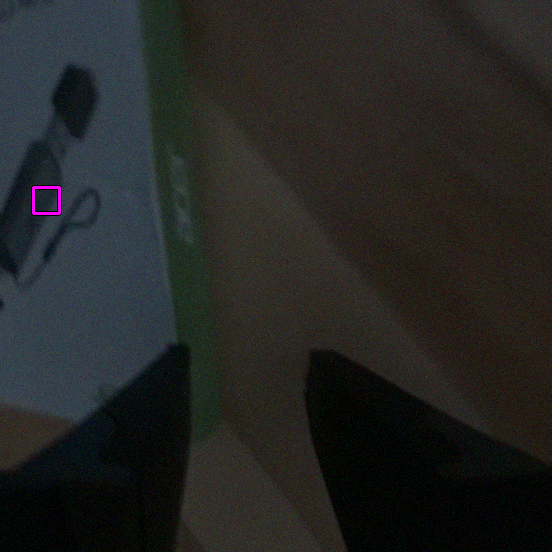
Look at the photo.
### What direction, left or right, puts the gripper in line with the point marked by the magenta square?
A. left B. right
A

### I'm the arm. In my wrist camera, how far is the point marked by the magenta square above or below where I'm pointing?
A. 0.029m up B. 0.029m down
A

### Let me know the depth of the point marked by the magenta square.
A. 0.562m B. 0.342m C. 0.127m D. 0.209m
C

